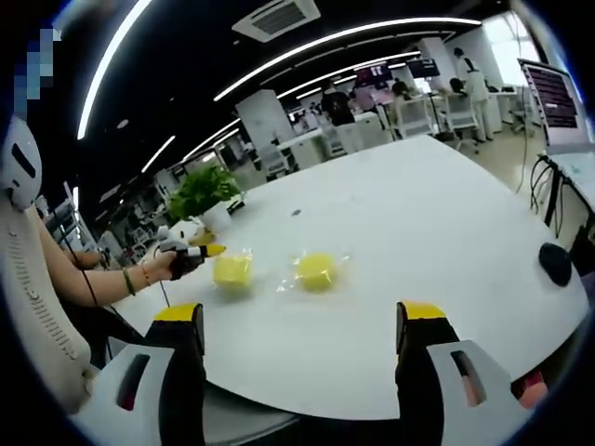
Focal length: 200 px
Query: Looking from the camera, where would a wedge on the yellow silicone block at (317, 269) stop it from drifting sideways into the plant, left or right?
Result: Left
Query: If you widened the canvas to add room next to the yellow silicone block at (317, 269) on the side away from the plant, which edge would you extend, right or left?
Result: Right
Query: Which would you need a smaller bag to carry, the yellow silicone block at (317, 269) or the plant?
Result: The yellow silicone block
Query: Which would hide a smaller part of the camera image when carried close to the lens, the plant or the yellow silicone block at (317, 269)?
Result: The yellow silicone block
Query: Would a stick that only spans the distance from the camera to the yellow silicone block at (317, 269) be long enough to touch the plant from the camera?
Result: No
